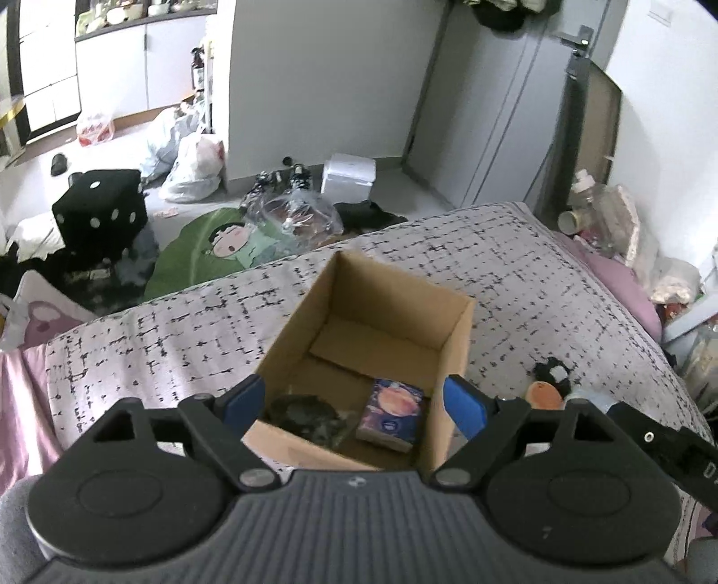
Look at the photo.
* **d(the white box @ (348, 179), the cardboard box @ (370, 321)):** 102.6 centimeters
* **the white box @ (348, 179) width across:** 20.7 centimeters
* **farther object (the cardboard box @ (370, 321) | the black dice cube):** the black dice cube
